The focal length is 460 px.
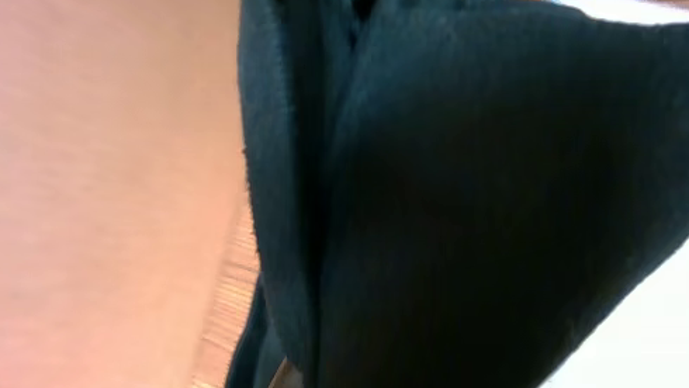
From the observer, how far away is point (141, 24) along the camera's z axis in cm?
33.2

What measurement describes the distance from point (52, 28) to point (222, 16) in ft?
0.410

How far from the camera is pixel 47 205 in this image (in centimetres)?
31.2

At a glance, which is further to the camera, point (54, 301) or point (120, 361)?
point (120, 361)

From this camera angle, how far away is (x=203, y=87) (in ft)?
1.258

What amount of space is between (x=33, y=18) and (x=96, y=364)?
0.826 feet

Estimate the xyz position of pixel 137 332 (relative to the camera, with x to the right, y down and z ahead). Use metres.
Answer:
(-0.174, 0.117, 0.389)

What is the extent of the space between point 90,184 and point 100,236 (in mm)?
41

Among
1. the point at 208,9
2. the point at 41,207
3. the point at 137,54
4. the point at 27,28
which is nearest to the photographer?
the point at 27,28

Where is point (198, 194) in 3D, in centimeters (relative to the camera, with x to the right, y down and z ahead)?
(-12.6, 0.1, 40.8)

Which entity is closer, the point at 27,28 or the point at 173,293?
the point at 27,28

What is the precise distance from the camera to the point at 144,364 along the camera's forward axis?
0.400 meters

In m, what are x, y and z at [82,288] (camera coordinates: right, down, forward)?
(-0.192, 0.070, 0.344)

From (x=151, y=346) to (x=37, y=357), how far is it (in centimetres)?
9.1

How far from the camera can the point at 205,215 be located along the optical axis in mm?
418

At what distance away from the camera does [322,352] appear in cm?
8.2

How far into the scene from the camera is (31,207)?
12.01 inches

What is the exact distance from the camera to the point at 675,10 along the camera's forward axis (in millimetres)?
279

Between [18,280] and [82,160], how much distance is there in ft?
0.287

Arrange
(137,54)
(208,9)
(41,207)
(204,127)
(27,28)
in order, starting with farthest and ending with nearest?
1. (204,127)
2. (208,9)
3. (137,54)
4. (41,207)
5. (27,28)

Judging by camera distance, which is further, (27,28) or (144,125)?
(144,125)

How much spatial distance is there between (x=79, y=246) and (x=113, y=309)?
0.207ft

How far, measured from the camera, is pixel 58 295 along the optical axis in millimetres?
331
